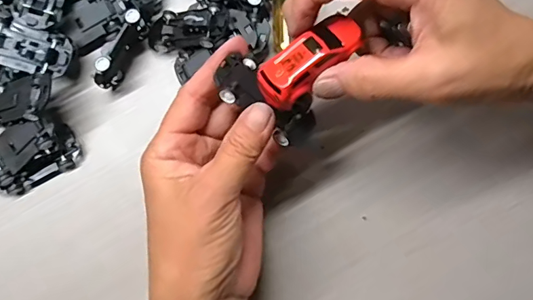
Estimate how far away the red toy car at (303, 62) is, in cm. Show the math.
Edge pixels: (263, 96), (358, 25)
Actual size: about 6.4 cm
Size in pixels = sqrt((358 - 263)^2 + (96 - 25)^2) = 119 px
Focal length: about 440 px
Distance from the camera = focal length * actual size / size in pixels = 440 * 6.4 / 119 = 23.7 cm
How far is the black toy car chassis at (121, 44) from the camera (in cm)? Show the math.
Edge pixels: (139, 10), (100, 87)
Actual size: about 6.1 cm
Size in pixels = sqrt((139 - 100)^2 + (87 - 10)^2) = 86 px
Distance from the camera = focal length * actual size / size in pixels = 440 * 6.1 / 86 = 31.2 cm
